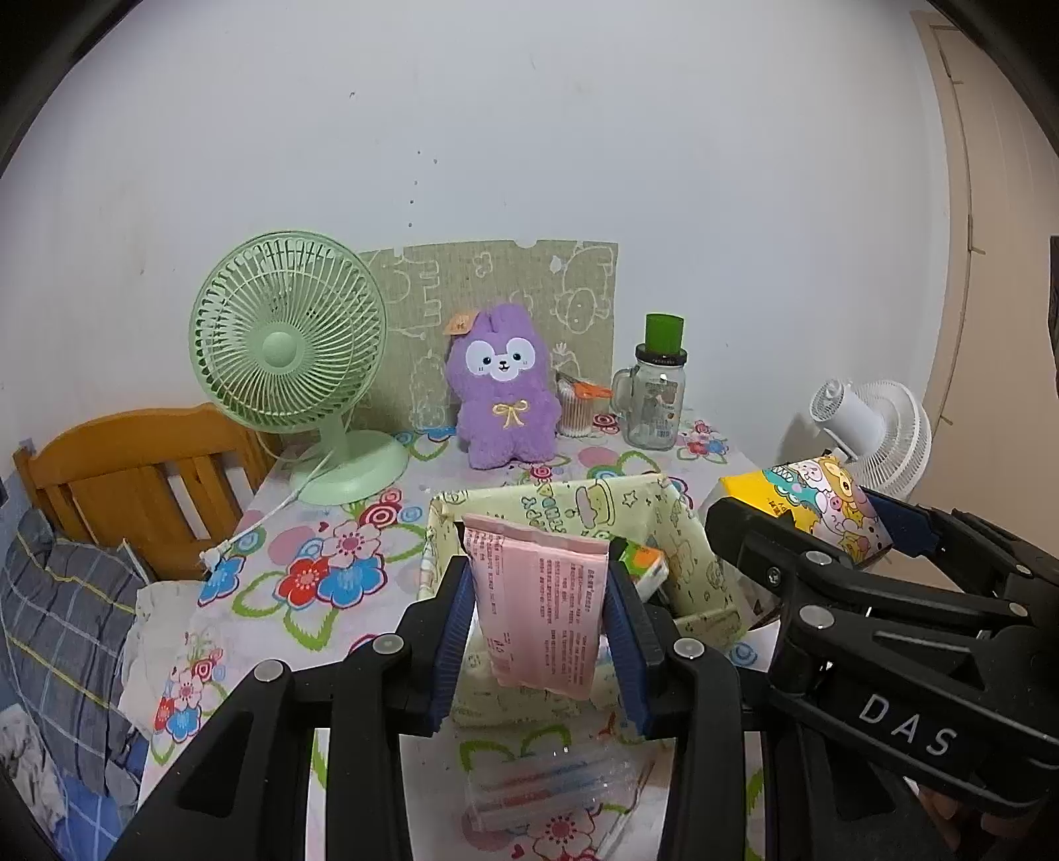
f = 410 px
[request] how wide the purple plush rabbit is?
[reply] around 11.9 cm
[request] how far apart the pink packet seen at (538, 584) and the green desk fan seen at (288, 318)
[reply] around 34.5 cm
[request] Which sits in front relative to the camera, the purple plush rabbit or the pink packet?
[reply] the pink packet
